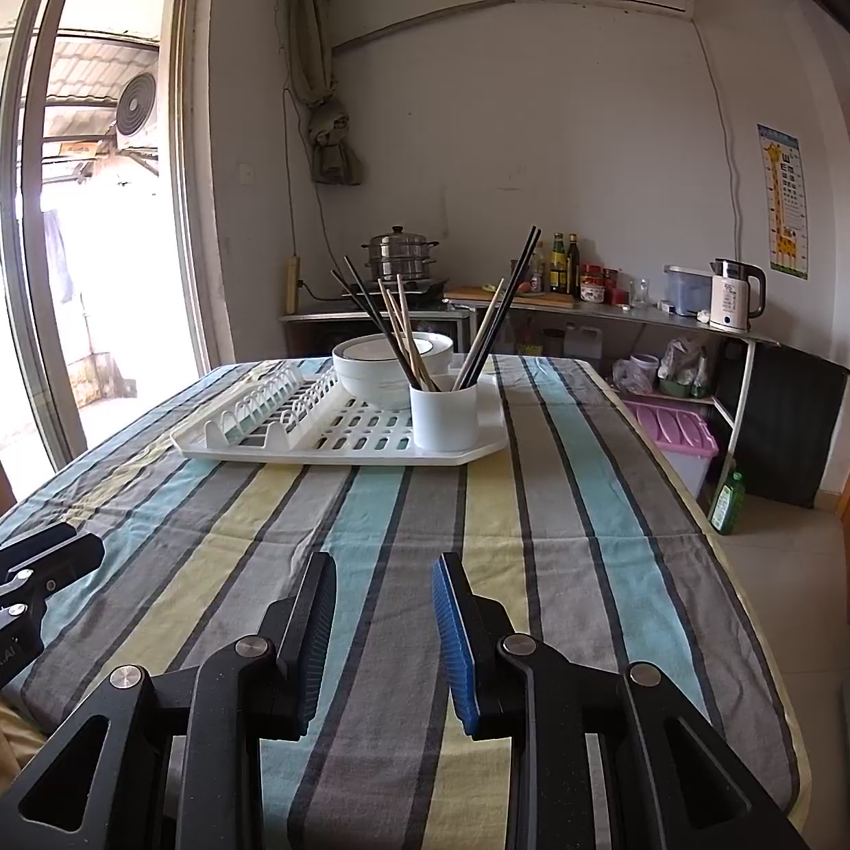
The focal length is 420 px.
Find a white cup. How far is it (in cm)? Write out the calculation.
Location: (443, 419)
Edge pixels: (411, 415), (477, 411)
Apparent size = √((477 − 411)² + (415 − 411)²) = 66 px
Physical size ≈ 6.3 cm
Depth = focal length × physical size / apparent size = 420 × 6.3 / 66 = 40.1 cm
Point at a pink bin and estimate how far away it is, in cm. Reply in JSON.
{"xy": [678, 431], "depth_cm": 123.6}
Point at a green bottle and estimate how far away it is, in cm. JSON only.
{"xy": [728, 502], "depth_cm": 113.1}
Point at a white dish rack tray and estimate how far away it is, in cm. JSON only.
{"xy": [275, 434], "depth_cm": 43.4}
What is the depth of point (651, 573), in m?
0.246
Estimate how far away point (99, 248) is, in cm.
226.1
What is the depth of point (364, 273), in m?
1.819
